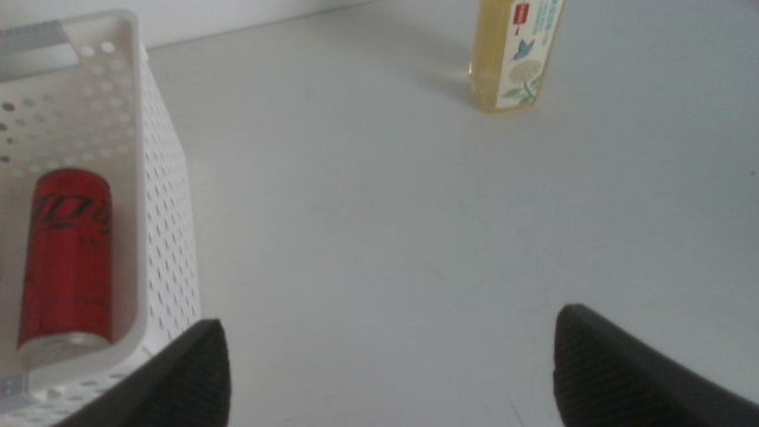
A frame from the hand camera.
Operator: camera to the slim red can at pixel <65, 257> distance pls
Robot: 357 millimeters
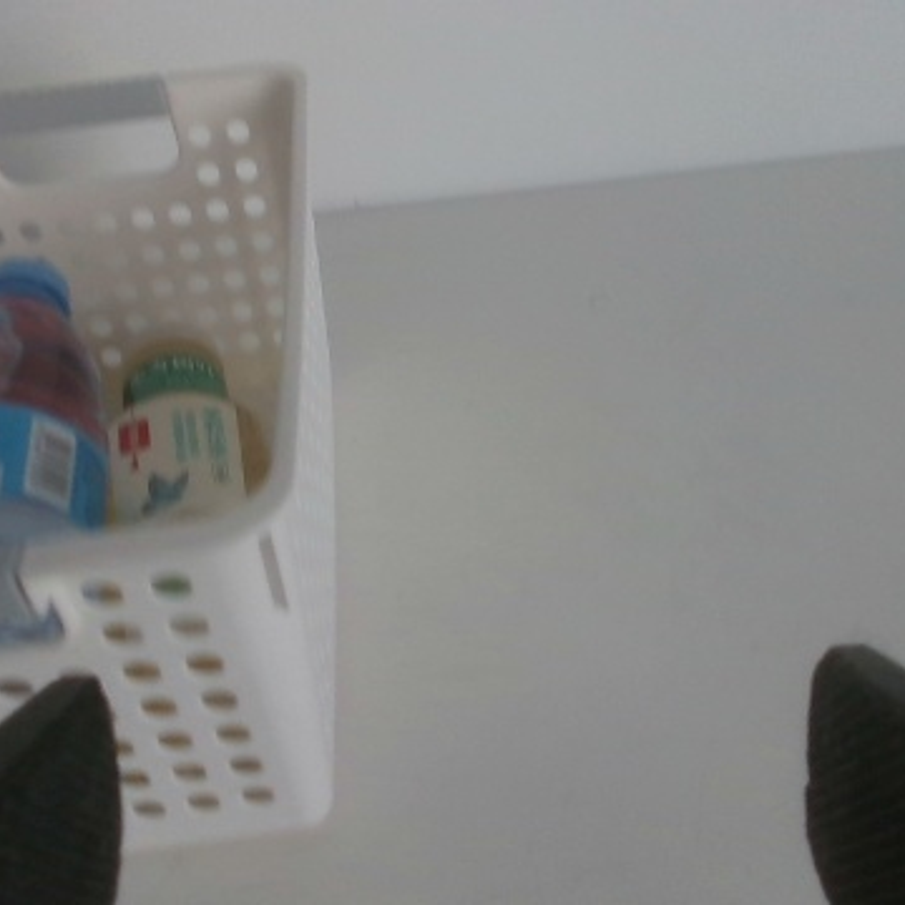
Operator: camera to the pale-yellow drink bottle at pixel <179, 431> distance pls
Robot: 390 millimeters
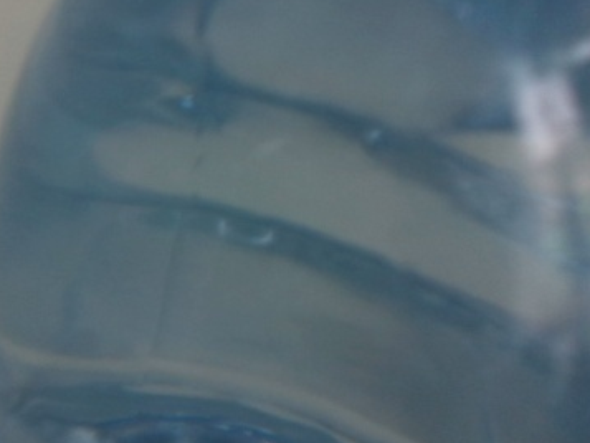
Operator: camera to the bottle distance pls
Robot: 222 millimeters
